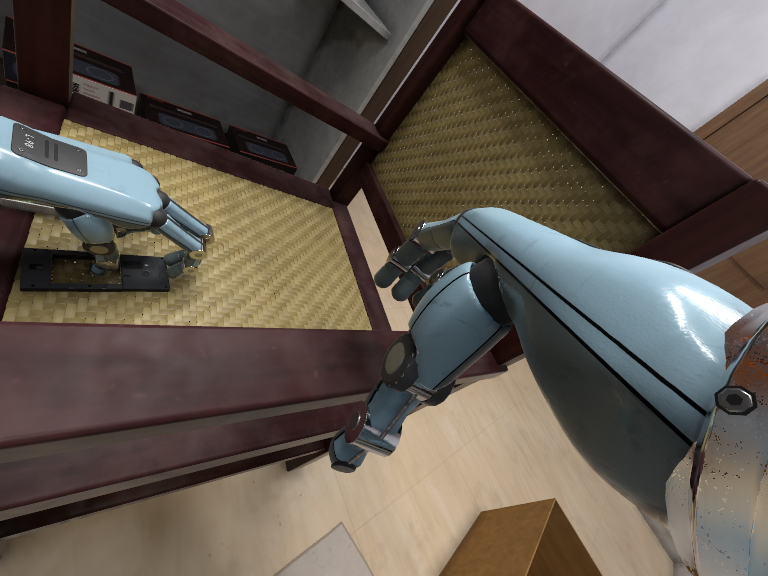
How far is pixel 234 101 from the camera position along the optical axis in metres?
1.16

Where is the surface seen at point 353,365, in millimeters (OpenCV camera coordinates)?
(-24, 61, 246)

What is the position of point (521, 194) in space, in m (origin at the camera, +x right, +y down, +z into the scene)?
(0.184, -0.125, 0.416)

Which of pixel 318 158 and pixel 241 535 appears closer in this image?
pixel 241 535

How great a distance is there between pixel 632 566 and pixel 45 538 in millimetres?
2065

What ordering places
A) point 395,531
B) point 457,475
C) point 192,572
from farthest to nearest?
point 457,475, point 395,531, point 192,572

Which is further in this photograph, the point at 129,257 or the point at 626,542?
the point at 626,542

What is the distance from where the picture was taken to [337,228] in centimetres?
66.8

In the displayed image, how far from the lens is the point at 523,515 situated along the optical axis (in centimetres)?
88.5

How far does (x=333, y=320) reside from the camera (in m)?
0.51

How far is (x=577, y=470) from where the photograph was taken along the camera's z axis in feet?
5.14

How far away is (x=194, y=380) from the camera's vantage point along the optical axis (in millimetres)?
171

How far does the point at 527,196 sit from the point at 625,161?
10.6 cm

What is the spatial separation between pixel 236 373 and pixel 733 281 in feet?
7.10

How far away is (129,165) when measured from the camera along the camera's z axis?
11.21 inches

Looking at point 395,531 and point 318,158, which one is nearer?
point 395,531

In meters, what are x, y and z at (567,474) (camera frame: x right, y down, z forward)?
(0.880, 0.894, 1.489)

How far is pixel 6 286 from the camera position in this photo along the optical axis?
0.28 m

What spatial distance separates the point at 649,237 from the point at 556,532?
969 mm

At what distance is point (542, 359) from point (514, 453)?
152.7 cm

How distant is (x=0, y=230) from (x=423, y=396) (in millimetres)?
441

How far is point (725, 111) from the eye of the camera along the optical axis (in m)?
1.47

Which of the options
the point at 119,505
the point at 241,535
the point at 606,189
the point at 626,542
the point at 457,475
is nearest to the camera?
the point at 606,189
